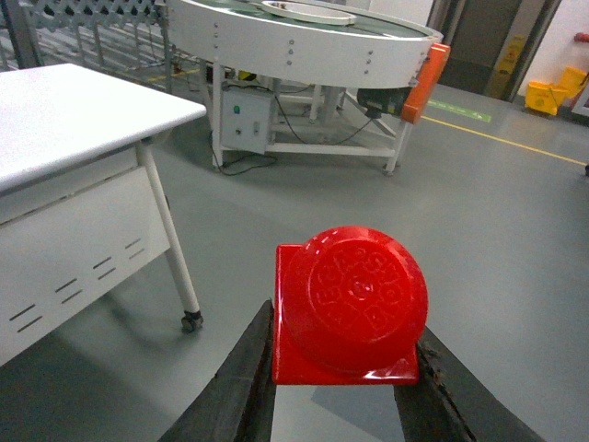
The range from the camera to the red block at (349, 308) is 7.0 centimetres.
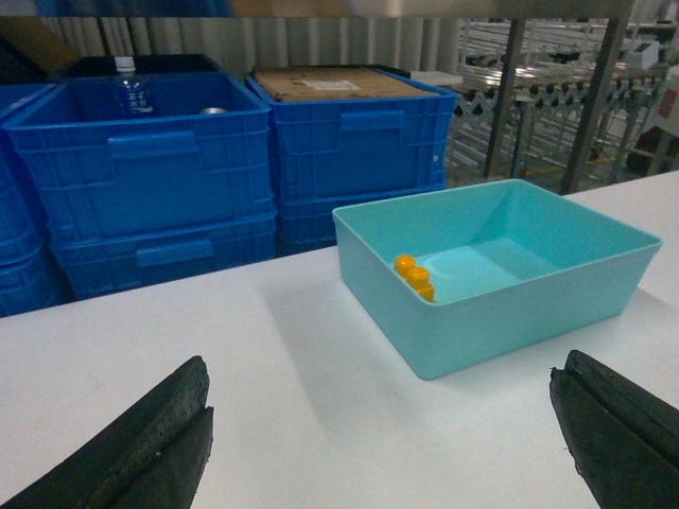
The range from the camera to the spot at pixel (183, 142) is 54.8 centimetres.
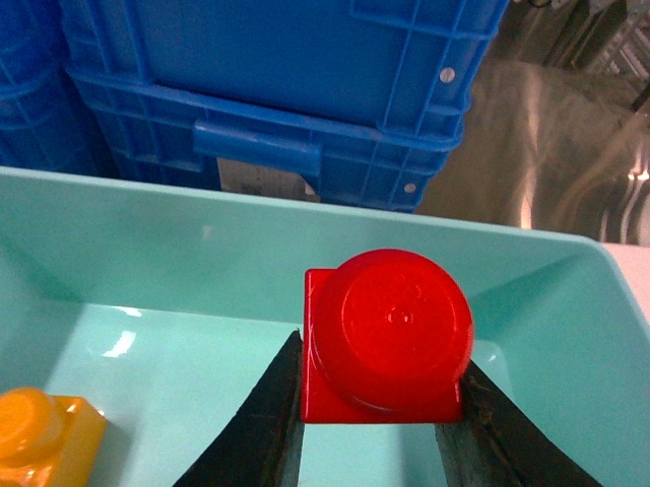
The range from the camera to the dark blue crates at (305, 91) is 30.5 centimetres.
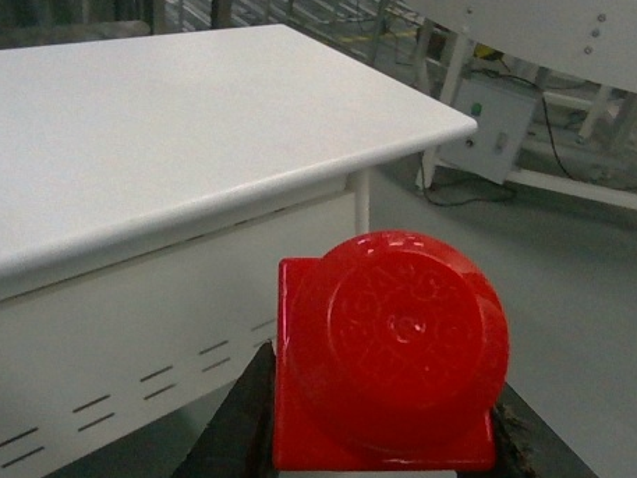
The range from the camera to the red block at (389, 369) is 6.8 centimetres.
